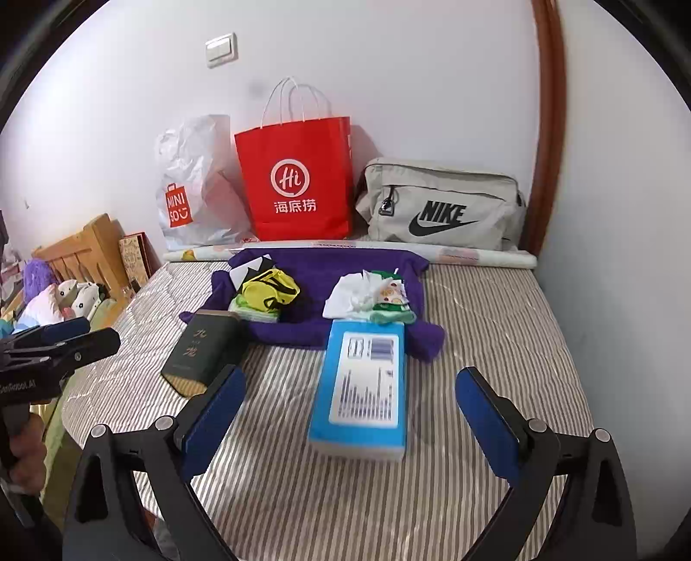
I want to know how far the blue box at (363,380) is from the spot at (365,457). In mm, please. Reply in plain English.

The estimated distance from the spot at (365,457) to the blue box at (363,380) is 83 millimetres.

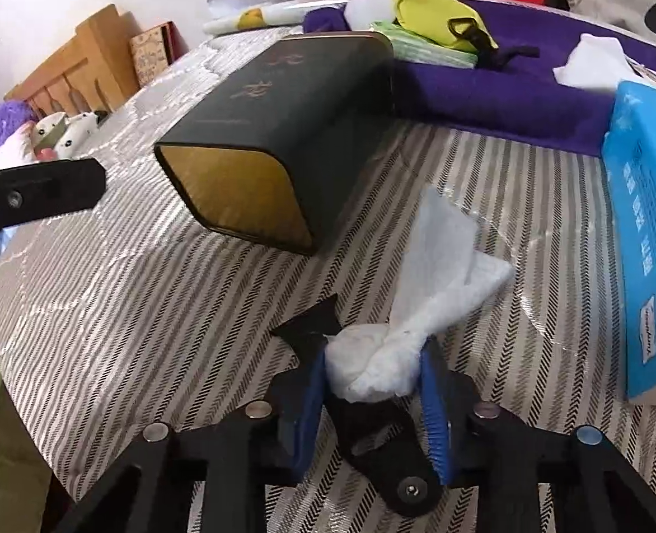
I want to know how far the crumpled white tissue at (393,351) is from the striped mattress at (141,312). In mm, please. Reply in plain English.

The estimated distance from the striped mattress at (141,312) to the crumpled white tissue at (393,351) is 136 millimetres.

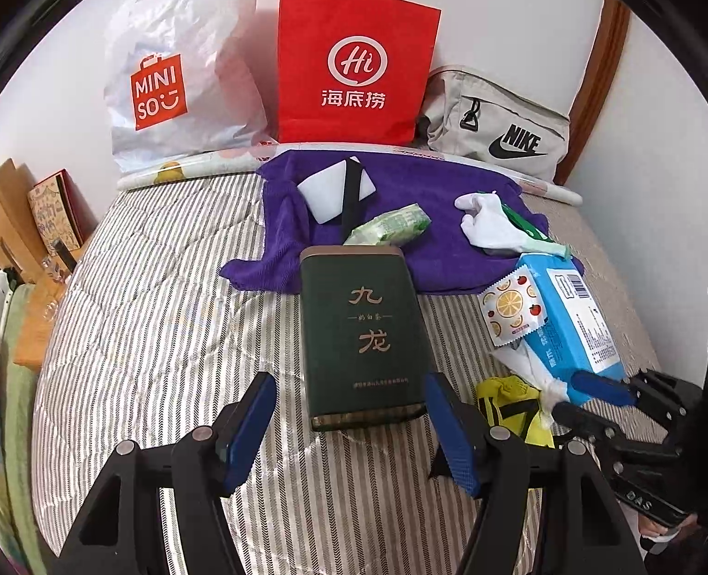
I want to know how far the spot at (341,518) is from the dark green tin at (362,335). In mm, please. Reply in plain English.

The estimated distance from the dark green tin at (362,335) to the spot at (341,518) is 131 millimetres.

